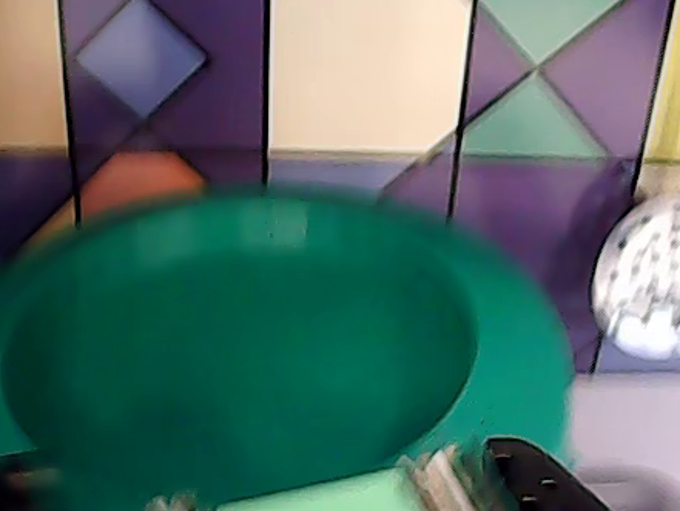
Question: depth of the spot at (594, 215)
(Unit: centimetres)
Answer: 43.0

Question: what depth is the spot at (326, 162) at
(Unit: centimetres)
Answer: 40.9

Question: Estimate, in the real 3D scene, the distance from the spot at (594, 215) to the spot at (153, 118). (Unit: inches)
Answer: 7.4

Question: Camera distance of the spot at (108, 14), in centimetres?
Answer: 37.2

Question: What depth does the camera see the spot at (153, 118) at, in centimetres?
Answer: 39.4

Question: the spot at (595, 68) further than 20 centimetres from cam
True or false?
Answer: true

